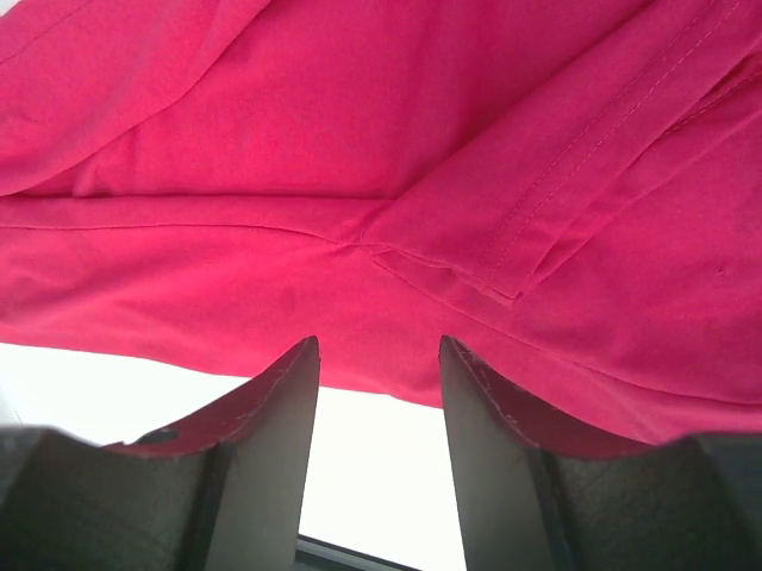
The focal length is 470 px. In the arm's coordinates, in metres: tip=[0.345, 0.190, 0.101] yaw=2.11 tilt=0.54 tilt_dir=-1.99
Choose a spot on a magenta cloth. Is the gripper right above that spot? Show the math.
Magenta cloth: at (522, 179)
Spot straight below the gripper: (430, 265)
Error right in the picture ≈ 0.035 m
Error up in the picture ≈ 0.043 m
Picture right, in the arm's axes = (cos(yaw), sin(yaw)) = (cos(2.11), sin(2.11)) = (-0.513, 0.858)
Picture up, in the arm's axes = (-sin(yaw), cos(yaw)) = (-0.858, -0.513)
Move = error right × picture right + error up × picture up = 0.035 × (-0.513, 0.858) + 0.043 × (-0.858, -0.513) = (-0.055, 0.008) m
New position = tip + move = (0.345, 0.190) + (-0.055, 0.008) = (0.290, 0.198) m
Distance to move = √((-0.055)² + 0.008²) = 0.056 m
Lined up (within 0.02 m)? 0.056 ≥ 0.02, so no
